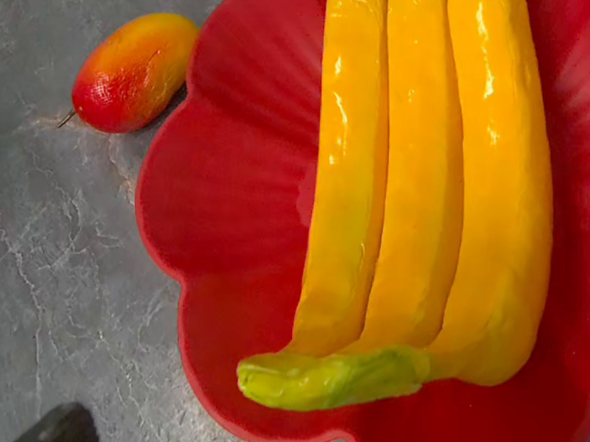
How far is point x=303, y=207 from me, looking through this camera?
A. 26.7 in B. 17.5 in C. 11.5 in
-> C
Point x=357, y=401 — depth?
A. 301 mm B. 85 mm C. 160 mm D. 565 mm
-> C
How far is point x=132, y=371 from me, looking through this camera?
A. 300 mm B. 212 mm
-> A
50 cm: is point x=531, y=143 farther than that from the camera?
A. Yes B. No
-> B
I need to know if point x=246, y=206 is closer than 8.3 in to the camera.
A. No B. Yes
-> A
